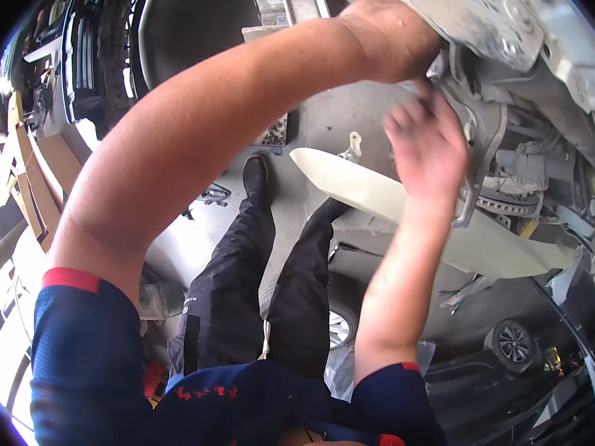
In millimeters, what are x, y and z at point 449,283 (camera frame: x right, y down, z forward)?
(960, 382, 1174)

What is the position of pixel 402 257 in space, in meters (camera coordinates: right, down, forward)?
(0.131, 0.043, 0.263)

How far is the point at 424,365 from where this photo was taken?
1227 millimetres

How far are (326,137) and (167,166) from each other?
87.7cm

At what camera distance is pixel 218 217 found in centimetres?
119.4

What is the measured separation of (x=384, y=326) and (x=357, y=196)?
0.518 meters

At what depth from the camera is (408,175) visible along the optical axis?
0.235m

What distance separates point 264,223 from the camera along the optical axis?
2.890ft

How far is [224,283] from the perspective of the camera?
557 millimetres

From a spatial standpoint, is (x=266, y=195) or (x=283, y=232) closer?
(x=266, y=195)

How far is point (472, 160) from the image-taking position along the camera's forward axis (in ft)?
0.834

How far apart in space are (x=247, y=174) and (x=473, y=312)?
7.016ft

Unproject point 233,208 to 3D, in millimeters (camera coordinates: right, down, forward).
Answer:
(-318, -73, 1104)

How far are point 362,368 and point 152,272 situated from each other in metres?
1.489

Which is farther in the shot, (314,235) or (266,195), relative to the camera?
(266,195)

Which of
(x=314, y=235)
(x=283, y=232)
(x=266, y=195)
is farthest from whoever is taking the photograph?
(x=283, y=232)

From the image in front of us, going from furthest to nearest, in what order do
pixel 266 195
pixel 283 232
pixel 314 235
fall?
pixel 283 232
pixel 266 195
pixel 314 235

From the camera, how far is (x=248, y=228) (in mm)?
804

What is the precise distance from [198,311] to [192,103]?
0.491 metres

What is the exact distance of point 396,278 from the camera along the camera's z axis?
26.7 cm

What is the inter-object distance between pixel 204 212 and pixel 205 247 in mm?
213

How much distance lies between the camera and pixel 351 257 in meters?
1.152
